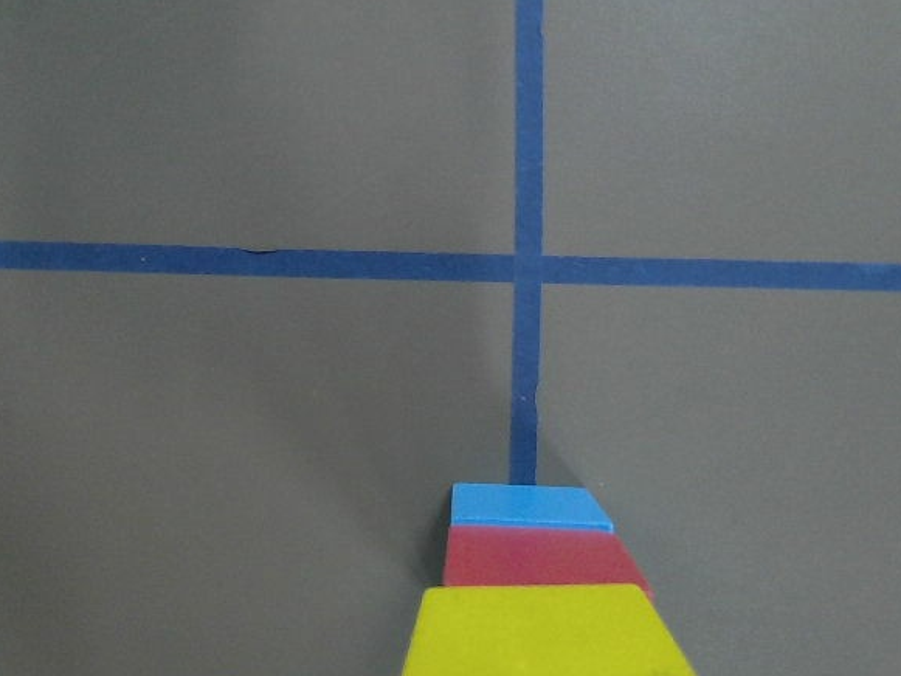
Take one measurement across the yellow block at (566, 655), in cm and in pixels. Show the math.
Real size: about 5.0 cm
Edge pixels: (408, 655), (683, 655)
Size in pixels = 683 - 408 = 275 px
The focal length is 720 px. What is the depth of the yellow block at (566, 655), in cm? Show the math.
Depth = focal length * real size / size in pixels = 720 * 5.0 / 275 = 13.1 cm
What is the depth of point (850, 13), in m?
0.258
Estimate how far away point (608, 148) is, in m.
0.259
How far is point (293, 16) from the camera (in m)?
0.254
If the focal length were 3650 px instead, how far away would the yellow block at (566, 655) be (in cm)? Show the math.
Depth = focal length * real size / size in pixels = 3650 * 5.0 / 275 = 66.4 cm
